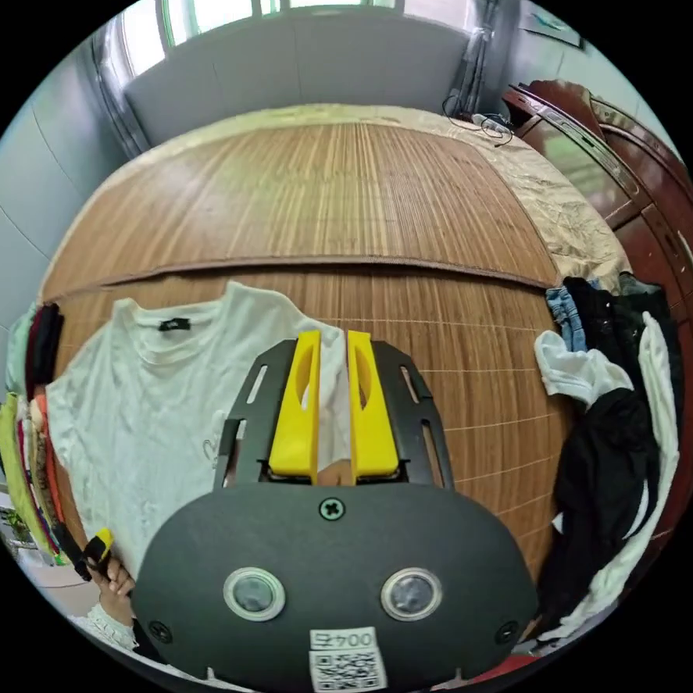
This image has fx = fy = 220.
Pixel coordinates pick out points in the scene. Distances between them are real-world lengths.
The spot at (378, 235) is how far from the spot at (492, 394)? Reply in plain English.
The distance is about 28.3 centimeters.
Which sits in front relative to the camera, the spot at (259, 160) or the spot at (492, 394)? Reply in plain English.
The spot at (492, 394), by the look of it.
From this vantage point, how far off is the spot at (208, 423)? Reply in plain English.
About 23.1 centimeters.
